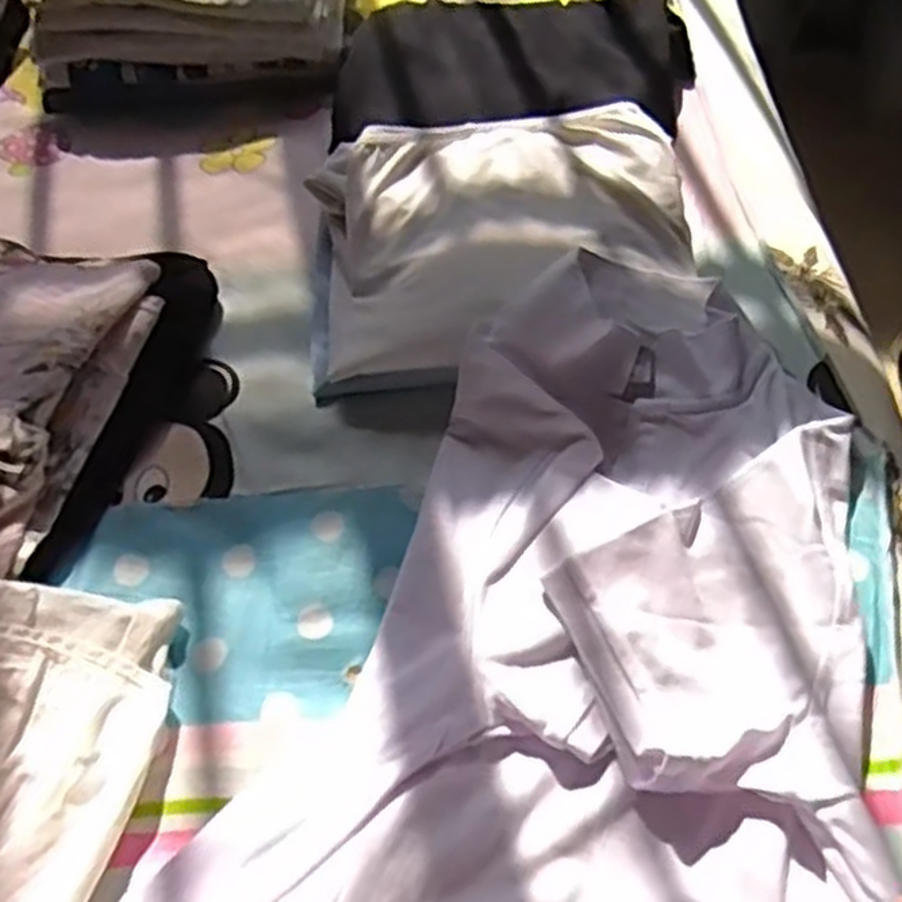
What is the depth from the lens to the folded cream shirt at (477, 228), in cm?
78.5
